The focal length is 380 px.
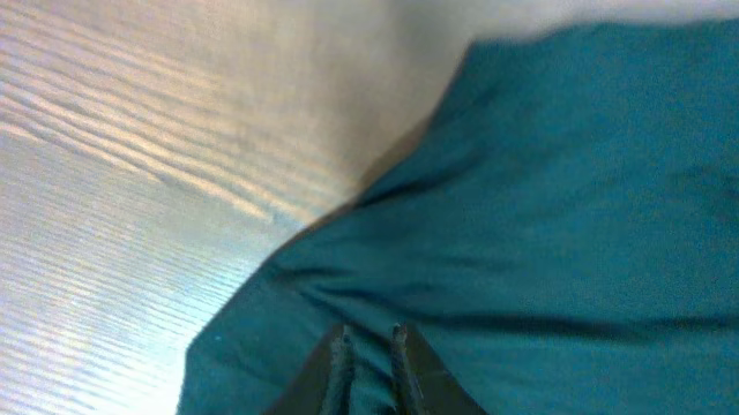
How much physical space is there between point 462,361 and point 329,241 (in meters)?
0.124

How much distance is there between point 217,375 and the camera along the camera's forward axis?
245 millimetres

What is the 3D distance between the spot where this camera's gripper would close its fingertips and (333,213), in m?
0.166

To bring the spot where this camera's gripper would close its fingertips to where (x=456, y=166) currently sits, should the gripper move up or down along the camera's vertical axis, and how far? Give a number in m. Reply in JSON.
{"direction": "up", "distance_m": 0.063}

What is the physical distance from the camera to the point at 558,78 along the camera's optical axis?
27.6cm

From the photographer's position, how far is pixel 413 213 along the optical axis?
26.1 centimetres

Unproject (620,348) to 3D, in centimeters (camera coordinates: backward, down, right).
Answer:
(-27.1, 10.3, 18.2)

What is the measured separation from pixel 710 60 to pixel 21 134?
497 mm

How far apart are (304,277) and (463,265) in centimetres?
11.0

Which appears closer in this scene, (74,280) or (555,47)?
(74,280)

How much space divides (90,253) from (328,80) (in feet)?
0.636

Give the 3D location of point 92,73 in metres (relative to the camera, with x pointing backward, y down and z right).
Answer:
(-0.246, -0.090, -0.185)

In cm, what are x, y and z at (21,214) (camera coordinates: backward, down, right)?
(-23.8, 0.4, -22.5)

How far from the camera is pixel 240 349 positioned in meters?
0.247

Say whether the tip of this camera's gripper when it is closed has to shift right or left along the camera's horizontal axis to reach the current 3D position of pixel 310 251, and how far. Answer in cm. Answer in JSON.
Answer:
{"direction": "left", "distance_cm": 4.1}

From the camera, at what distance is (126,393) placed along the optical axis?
239 millimetres

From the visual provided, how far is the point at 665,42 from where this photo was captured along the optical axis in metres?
0.285

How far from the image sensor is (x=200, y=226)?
0.248 metres

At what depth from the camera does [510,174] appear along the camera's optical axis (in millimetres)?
269

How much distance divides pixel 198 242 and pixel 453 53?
0.725ft

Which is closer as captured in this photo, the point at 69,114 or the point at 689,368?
the point at 69,114

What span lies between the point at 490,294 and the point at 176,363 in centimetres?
21.6

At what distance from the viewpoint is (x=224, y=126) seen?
25.3cm

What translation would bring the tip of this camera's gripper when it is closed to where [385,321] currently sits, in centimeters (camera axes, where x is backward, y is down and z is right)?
(-15.7, 4.2, 1.0)

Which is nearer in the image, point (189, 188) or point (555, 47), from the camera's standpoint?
point (189, 188)
